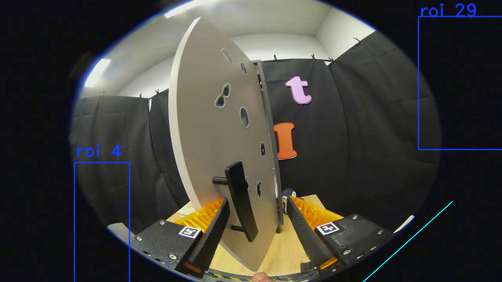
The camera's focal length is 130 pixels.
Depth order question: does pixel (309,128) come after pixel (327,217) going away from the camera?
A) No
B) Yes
B) Yes
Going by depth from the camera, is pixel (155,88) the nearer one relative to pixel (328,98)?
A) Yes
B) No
B) No
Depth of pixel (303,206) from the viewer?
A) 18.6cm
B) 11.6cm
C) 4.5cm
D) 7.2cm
B) 11.6cm
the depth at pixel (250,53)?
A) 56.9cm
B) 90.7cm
B) 90.7cm
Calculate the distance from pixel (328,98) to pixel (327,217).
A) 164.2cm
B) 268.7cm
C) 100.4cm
C) 100.4cm
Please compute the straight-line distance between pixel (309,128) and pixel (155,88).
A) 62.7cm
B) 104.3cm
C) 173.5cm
C) 173.5cm
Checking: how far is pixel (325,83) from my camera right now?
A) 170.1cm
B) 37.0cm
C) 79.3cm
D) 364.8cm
C) 79.3cm
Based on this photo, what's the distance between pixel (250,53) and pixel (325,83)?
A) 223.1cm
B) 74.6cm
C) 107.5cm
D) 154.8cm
B) 74.6cm
